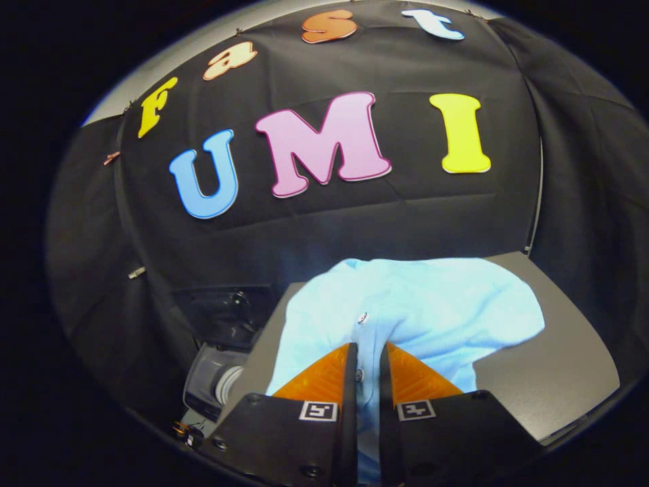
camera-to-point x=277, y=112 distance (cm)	57
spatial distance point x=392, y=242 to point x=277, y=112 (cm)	61
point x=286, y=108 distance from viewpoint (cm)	57
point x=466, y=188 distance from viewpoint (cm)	56
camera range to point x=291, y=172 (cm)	64
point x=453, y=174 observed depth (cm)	56
